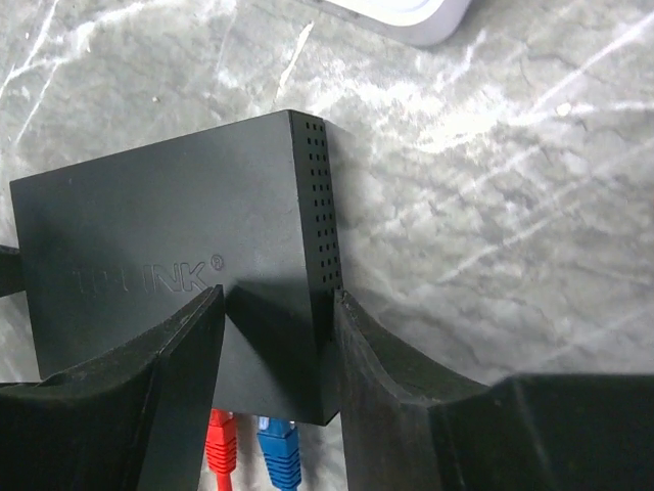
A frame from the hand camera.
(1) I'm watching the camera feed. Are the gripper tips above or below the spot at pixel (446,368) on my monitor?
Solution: above
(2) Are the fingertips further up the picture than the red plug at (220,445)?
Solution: yes
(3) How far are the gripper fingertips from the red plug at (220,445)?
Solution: about 7.4 centimetres
